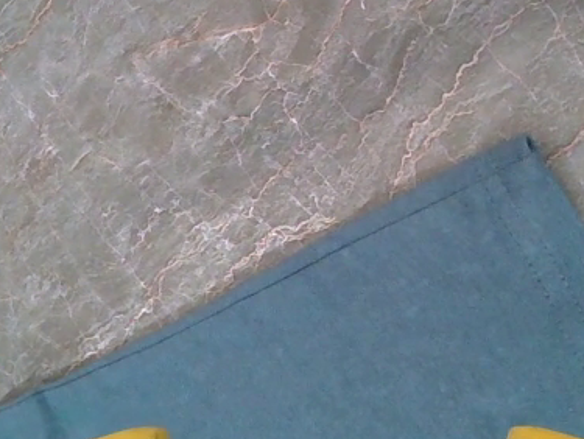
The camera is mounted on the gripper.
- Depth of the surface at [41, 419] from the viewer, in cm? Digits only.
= 23.4
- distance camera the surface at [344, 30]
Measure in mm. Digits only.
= 182
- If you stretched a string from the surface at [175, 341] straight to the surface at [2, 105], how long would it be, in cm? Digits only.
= 10.8
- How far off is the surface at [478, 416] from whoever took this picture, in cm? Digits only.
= 17.6
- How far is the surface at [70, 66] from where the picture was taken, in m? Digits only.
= 0.218
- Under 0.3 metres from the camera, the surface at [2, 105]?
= yep
